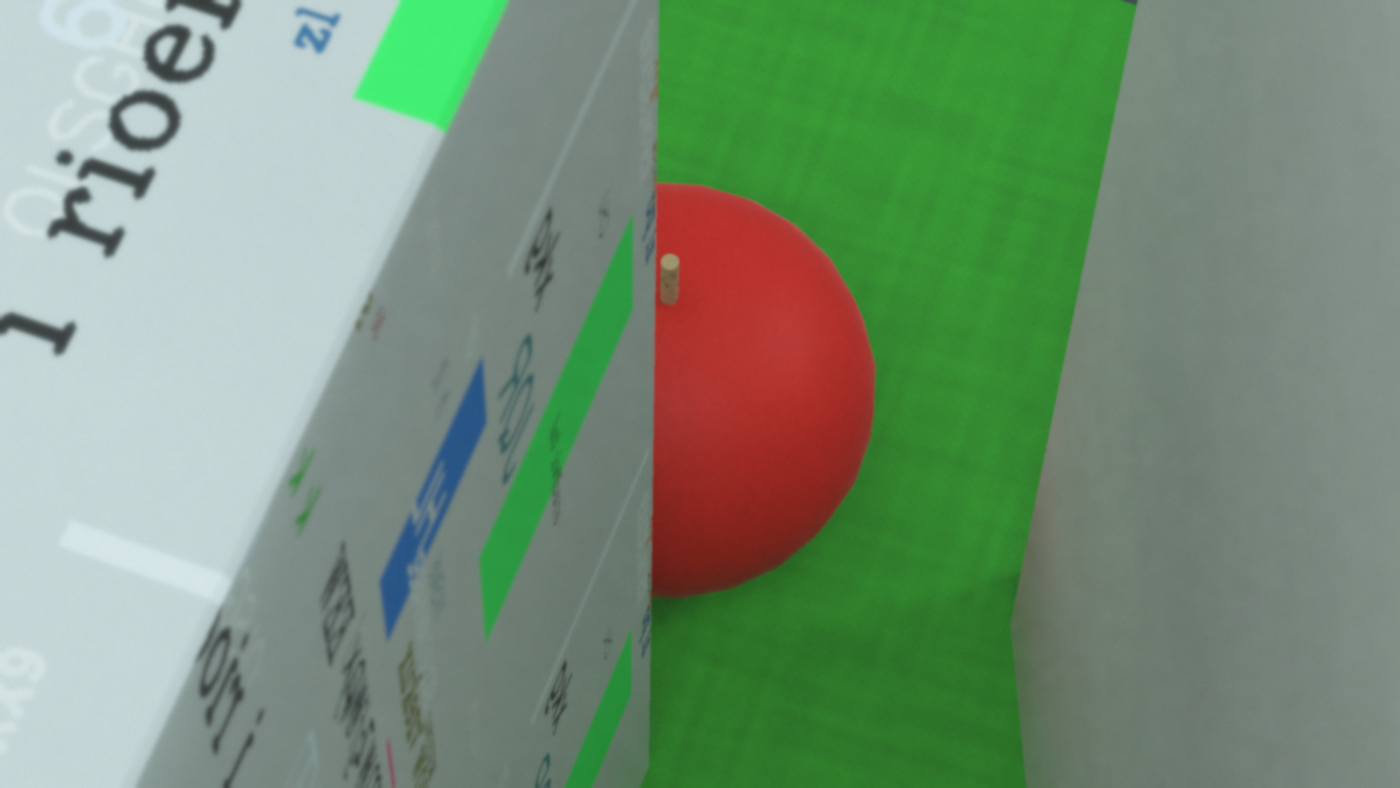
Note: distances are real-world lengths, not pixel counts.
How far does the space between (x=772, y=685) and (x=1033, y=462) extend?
0.180 feet

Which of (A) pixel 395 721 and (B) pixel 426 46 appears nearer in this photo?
(B) pixel 426 46

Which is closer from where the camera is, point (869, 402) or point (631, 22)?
point (631, 22)

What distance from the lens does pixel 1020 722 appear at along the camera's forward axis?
599 mm

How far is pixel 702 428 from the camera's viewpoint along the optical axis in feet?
1.850

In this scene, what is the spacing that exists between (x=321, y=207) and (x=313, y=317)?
0.41 inches

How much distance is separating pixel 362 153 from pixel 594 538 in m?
0.148

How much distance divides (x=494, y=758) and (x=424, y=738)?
0.045 meters

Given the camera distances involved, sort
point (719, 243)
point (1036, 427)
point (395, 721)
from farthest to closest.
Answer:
1. point (1036, 427)
2. point (719, 243)
3. point (395, 721)

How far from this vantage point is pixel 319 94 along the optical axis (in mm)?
343

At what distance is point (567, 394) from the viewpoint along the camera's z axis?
0.435 meters

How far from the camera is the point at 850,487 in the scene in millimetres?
589

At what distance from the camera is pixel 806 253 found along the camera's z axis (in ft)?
1.908

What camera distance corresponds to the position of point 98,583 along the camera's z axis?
0.322m

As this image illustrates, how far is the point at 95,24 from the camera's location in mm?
346

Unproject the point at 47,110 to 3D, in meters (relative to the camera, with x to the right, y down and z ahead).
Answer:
(-0.055, -0.024, 0.342)

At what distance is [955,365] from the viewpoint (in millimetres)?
627

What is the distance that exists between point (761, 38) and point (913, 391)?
0.068 meters

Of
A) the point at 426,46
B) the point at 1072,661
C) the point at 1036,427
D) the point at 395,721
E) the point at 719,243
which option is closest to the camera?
the point at 426,46

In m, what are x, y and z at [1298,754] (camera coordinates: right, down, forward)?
(0.056, 0.033, 0.376)

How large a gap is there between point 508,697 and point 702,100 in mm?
205

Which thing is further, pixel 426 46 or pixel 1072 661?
pixel 1072 661

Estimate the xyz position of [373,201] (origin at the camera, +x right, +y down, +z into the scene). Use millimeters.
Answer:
(-27, -16, 338)
